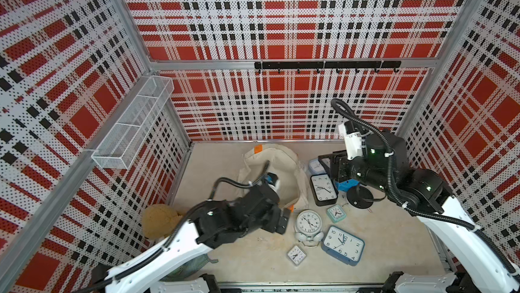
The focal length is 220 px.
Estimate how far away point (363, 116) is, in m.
1.164
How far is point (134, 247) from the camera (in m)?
0.834
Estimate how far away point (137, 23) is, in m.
0.805
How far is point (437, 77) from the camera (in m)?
0.933
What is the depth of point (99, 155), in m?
0.634
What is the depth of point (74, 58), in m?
0.605
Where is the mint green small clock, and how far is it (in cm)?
(336, 213), 93.2 cm
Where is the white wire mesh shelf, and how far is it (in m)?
(119, 149), 0.694 m
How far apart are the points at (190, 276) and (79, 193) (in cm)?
43.7
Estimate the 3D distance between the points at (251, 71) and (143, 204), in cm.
71.3
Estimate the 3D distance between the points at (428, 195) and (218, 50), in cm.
87.4
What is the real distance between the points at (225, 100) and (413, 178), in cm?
90.2
